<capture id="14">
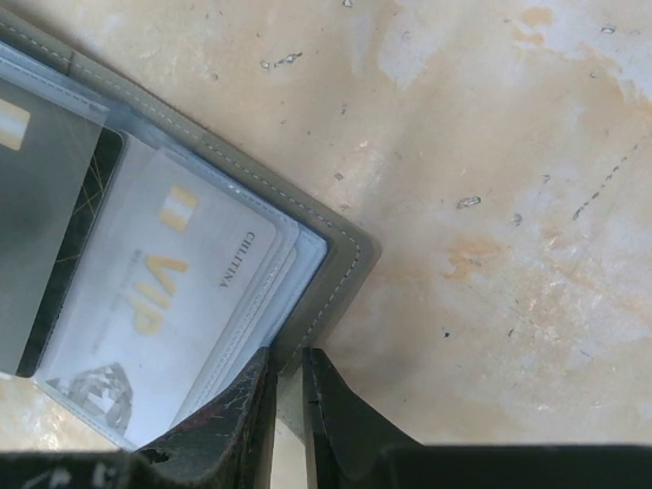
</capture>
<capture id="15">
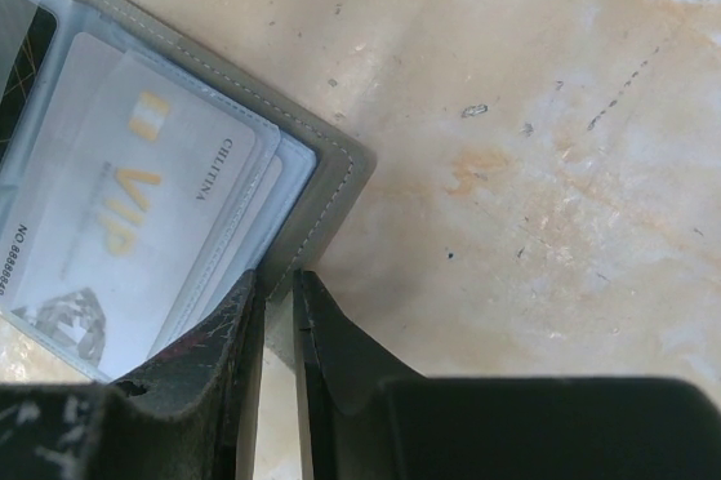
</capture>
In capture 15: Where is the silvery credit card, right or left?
left
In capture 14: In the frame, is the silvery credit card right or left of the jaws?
left
